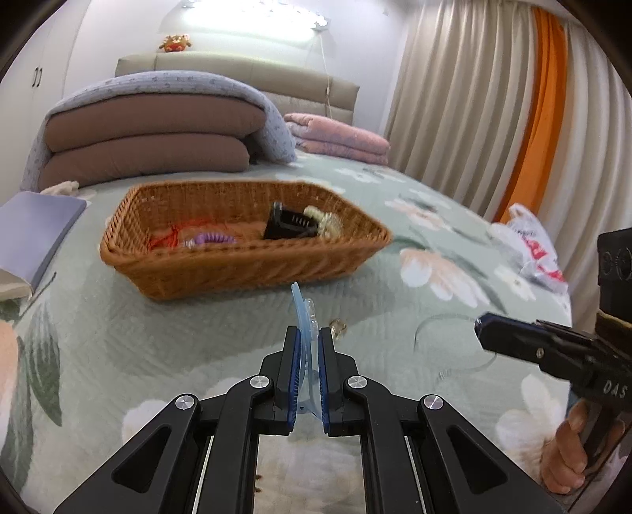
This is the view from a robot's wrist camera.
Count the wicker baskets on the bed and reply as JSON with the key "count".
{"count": 1}

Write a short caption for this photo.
Robot gripper tidying items on a bed

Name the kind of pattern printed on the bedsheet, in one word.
Floral

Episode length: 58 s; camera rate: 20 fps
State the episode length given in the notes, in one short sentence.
The episode length is 58 s.

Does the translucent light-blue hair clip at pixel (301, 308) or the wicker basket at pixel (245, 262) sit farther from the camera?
Depth comparison of the translucent light-blue hair clip at pixel (301, 308) and the wicker basket at pixel (245, 262): the farther is the wicker basket.

